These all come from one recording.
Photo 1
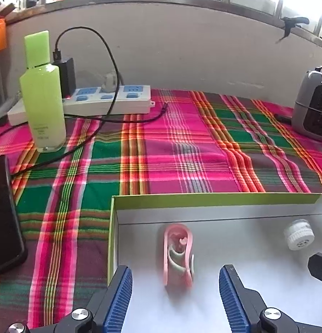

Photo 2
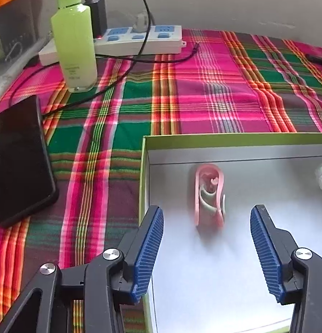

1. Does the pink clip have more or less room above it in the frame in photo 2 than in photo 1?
less
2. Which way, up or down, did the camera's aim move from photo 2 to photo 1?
up
